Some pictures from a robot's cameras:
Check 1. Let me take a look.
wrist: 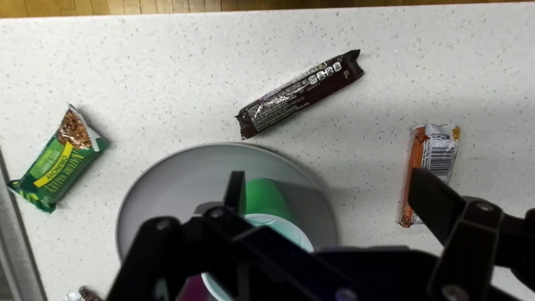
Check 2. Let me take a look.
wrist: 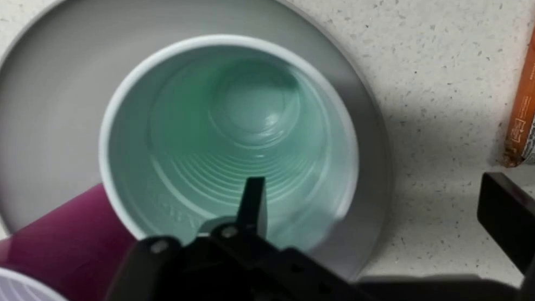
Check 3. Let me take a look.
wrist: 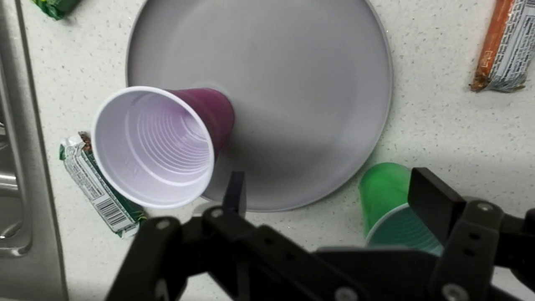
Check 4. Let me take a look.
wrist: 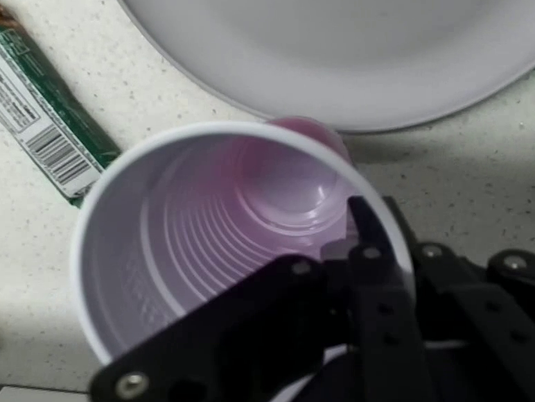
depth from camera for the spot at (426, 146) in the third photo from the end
10.3 in

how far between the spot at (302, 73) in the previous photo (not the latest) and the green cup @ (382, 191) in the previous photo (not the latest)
5.4 in

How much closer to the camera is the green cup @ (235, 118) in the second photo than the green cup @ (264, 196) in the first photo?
1.8 in

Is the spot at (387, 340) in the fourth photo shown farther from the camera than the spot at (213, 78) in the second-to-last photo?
no

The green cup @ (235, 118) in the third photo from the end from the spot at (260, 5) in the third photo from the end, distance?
2.7 in

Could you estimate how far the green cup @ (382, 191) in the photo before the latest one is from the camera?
10.5 in

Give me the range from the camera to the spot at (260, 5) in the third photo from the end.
9.0 in

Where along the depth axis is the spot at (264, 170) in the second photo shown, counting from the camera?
9.2 in

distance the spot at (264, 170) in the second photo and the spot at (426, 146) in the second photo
4.5 in

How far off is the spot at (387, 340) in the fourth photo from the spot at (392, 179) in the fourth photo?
8.5 in

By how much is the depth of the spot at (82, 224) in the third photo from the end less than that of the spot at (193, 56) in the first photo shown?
3.9 in

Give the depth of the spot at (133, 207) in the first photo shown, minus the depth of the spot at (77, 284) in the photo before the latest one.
-3.0 in

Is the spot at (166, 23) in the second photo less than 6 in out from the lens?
no

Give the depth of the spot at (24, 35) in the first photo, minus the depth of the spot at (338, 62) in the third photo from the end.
2.7 in

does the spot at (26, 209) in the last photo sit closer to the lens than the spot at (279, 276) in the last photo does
no

